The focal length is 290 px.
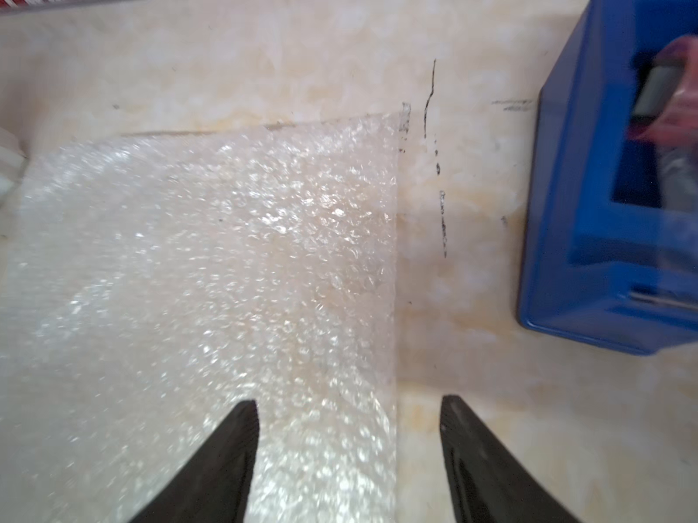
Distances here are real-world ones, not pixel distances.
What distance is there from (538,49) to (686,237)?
0.551ft

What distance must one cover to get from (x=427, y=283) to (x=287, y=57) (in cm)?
21.4

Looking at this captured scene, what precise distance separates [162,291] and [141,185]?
90 mm

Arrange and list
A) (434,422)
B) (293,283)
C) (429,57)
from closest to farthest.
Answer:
(434,422) < (293,283) < (429,57)

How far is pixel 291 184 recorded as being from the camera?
0.211 m

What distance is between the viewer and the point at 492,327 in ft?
0.542

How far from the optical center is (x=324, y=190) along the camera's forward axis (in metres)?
0.205

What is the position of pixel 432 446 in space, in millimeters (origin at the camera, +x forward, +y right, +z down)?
(154, 43, 90)

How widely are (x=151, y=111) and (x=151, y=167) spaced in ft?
0.190

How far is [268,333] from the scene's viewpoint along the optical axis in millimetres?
184

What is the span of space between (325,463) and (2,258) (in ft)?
0.988

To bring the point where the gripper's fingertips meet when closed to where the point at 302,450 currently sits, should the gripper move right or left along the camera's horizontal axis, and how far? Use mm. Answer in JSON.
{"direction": "left", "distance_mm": 25}

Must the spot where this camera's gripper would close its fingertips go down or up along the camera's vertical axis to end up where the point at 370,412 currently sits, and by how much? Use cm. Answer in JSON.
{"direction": "down", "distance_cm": 2.8}

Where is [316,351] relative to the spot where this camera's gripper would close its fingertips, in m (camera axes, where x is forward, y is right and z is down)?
(0.080, -0.019, 0.001)

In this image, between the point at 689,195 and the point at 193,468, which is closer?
the point at 193,468

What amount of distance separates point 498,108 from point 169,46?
30.3 cm

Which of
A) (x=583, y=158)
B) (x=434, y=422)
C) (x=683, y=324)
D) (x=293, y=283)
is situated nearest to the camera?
(x=683, y=324)

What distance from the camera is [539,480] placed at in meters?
0.144

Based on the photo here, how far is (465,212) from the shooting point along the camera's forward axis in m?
0.186

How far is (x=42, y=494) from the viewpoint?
0.179 m

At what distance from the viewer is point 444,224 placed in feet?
0.609

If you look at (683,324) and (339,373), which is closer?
(683,324)

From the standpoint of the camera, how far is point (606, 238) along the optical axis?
12.1cm

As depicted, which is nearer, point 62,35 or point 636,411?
point 636,411

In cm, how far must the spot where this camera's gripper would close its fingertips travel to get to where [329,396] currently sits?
7.7

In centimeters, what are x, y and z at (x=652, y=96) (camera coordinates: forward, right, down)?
(11.7, 12.1, -6.1)

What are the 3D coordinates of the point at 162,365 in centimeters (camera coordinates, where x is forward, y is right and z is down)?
(18.9, -12.1, 6.3)
